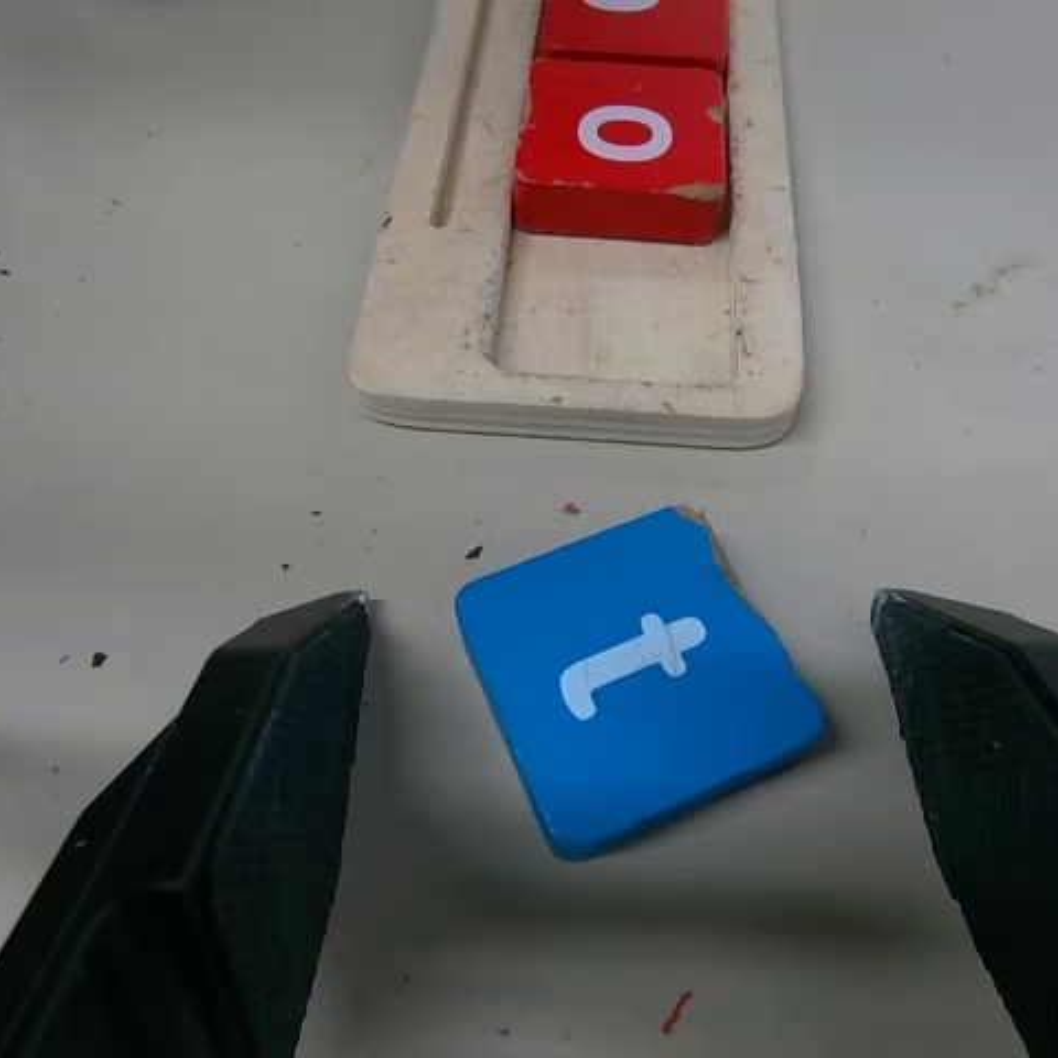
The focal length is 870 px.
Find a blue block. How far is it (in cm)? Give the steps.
Pixel: (649, 695)
Opposite edges: (574, 546), (699, 806)
Span in pixels = √((699 - 574)² + (806 - 546)²) = 288 px
Physical span ≈ 3.2 cm
Depth = focal length × physical span / span in pixels = 870 × 3.2 / 288 = 9.7 cm
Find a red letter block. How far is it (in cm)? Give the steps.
Pixel: (624, 159)
Opposite edges: (521, 143), (726, 158)
Span in pixels = √((726 - 521)² + (158 - 143)²) = 206 px
Physical span ≈ 3.1 cm
Depth = focal length × physical span / span in pixels = 870 × 3.1 / 206 = 13.1 cm
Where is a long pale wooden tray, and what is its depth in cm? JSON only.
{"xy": [497, 329], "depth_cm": 12.3}
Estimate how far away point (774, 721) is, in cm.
9.1
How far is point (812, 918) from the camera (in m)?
0.084
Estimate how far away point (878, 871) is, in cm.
8.6
